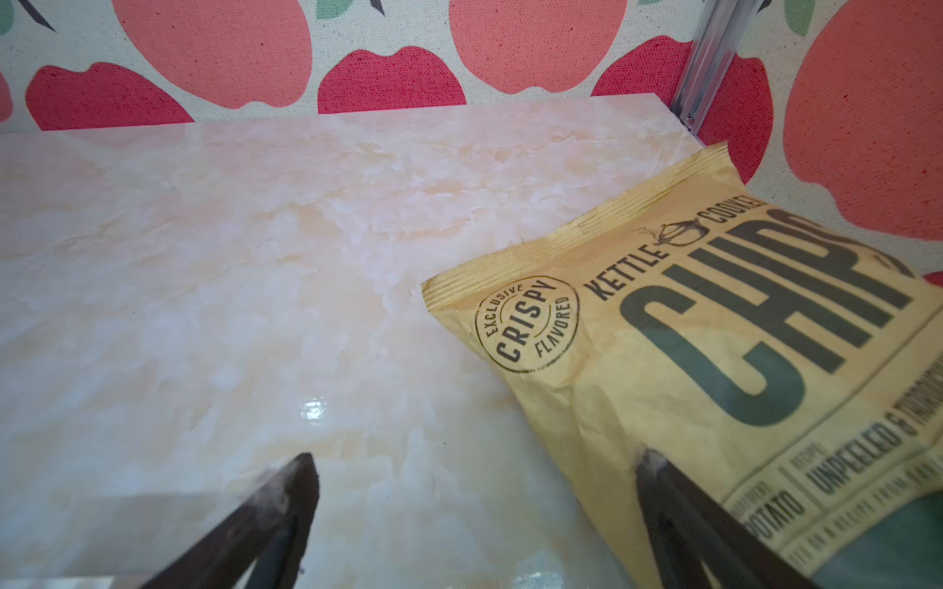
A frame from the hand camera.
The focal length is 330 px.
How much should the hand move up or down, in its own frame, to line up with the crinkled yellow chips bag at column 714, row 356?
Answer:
2.3 centimeters up.
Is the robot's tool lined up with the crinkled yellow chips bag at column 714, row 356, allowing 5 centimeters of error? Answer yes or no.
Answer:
No.
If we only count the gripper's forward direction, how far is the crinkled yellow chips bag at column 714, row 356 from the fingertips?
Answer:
Roughly 2.3 centimeters.
